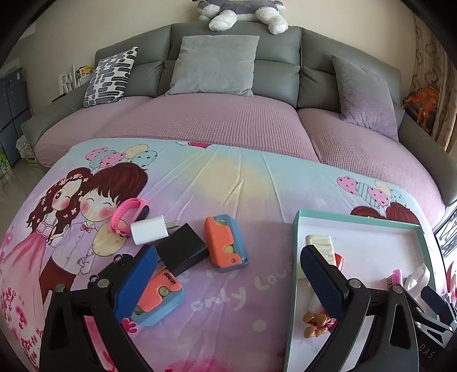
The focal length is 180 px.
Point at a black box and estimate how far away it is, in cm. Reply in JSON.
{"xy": [182, 249], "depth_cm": 18.2}
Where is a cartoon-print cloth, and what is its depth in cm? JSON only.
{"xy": [243, 186], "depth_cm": 27.9}
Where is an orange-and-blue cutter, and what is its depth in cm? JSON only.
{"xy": [158, 298], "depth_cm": 14.7}
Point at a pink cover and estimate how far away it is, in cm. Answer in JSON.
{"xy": [214, 117], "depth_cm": 48.4}
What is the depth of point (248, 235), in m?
0.221
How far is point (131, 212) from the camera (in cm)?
23.7
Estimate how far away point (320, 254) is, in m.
0.092
